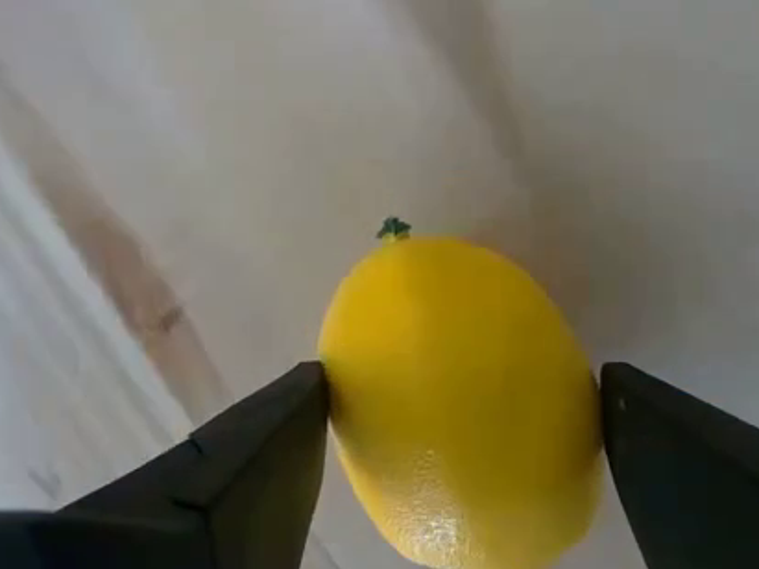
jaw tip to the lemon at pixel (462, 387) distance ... 14 mm.
